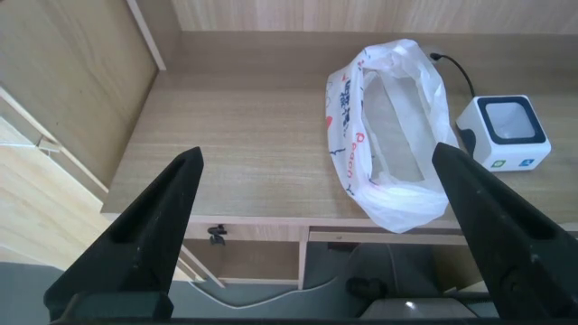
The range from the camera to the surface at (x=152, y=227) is 9cm.
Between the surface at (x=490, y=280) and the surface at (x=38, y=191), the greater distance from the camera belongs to the surface at (x=38, y=191).
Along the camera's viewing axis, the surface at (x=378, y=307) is 96cm out.
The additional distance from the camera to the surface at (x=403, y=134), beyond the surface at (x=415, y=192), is 15cm.
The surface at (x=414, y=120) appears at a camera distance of 51cm.
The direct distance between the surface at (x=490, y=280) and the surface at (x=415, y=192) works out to 28cm.
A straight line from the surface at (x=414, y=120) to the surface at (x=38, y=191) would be 62cm long.
